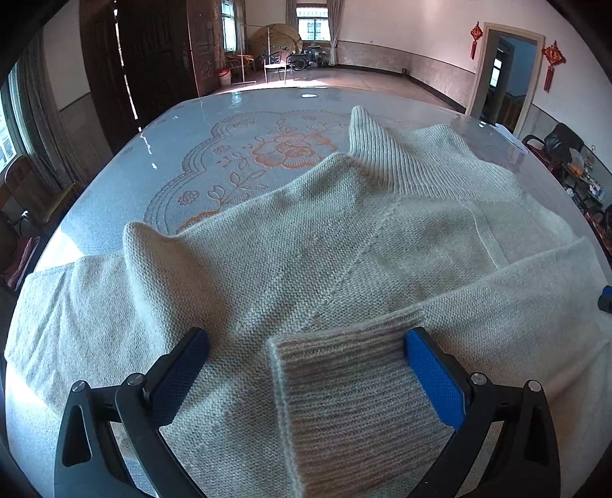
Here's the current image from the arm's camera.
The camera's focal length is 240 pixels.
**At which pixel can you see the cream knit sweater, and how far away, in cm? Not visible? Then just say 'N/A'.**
(306, 245), 16.0 cm

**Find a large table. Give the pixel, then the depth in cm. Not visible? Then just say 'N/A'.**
(183, 130), 31.3 cm

